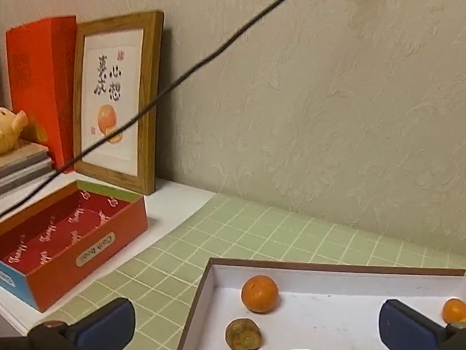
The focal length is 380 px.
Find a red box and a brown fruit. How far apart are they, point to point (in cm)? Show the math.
Red box: pixel (76, 244), depth ≈ 45.3 cm
Brown fruit: pixel (244, 336), depth ≈ 37.6 cm
Offset in the image plane ≈ 24.0 cm
Depth offset = 45.3 - 37.6 = 7.7 cm
Total distance = √(offset in the image plane² + depth offset²) = √(24.0² + 7.7²) = 25.2 cm
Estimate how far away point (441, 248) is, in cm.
56.8
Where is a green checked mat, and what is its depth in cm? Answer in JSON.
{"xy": [268, 234], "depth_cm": 58.1}
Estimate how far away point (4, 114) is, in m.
0.733
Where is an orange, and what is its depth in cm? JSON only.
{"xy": [259, 293], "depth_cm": 42.0}
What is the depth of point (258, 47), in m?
0.578
